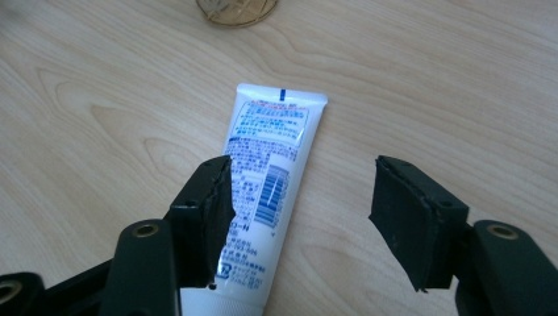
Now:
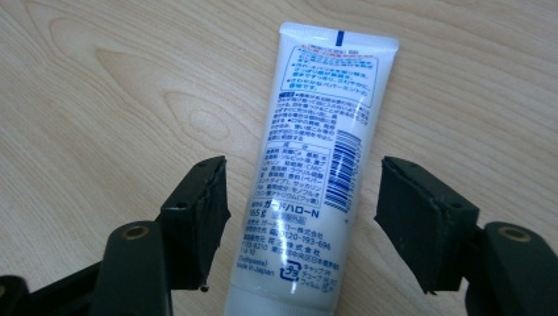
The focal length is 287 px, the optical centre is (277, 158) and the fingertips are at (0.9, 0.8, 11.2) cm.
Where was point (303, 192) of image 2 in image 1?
[238, 212]
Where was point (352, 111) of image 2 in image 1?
[282, 150]
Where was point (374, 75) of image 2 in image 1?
[304, 123]
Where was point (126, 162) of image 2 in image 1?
[109, 196]
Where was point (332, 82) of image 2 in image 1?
[269, 129]
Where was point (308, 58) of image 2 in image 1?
[254, 111]
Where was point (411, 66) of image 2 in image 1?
[339, 114]
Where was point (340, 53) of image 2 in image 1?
[282, 106]
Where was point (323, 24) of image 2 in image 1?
[271, 84]
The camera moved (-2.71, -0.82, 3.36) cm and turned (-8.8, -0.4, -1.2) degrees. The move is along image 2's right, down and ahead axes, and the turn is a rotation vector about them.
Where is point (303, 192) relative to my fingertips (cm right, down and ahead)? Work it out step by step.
Match in image 1: (238, 212)
Lens distortion: small
Without the rotation = (238, 212) rotated by (8.8, 0.4, 1.2) degrees = (240, 166)
Shift in x = 240 − 303 = -63 px
Pixels from centre = 240 − 277 = -37 px
Depth = (focal length × move right − pixels from centre × move ahead) ÷ shift = (287 × (-2.71) − (-37) × 3.36) ÷ (-63) = (-777.77 − (-124.32)) ÷ (-63) = -653.45 ÷ (-63) = 10.4 cm
Right of the camera = (x − centre x) × depth ÷ focal length = (303 − 277) × 10.4 ÷ 287 = 0.9 cm
Down from the camera = (y − centre y) × depth ÷ focal length = (192 − 158) × 10.4 ÷ 287 = 1.2 cm
Offset = (right, down, depth) − fingertips = (0.9, 1.2, 10.4) − (0.9, 0.8, 11.2) = (0.0, 0.4, -0.8) cm
Between the fingers? yes
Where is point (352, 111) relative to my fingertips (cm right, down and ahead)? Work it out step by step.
Match in image 1: (282, 150)
Lens distortion: small
Without the rotation = (282, 150) rotated by (8.8, 0.4, 1.2) degrees = (285, 105)
Shift in x = 285 − 352 = -67 px
Pixels from centre = 285 − 277 = 8 px
Depth = (focal length × move right − pixels from centre × move ahead) ÷ shift = (287 × (-2.71) − 8 × 3.36) ÷ (-67) = (-777.77 − 26.88) ÷ (-67) = -804.65 ÷ (-67) = 12.0 cm
Right of the camera = (x − centre x) × depth ÷ focal length = (352 − 277) × 12.0 ÷ 287 = 3.1 cm
Down from the camera = (y − centre y) × depth ÷ focal length = (111 − 158) × 12.0 ÷ 287 = -2.0 cm
Offset = (right, down, depth) − fingertips = (3.1, -2.0, 12.0) − (0.9, 0.8, 11.2) = (2.2, -2.8, 0.8) cm
Between the fingers? no
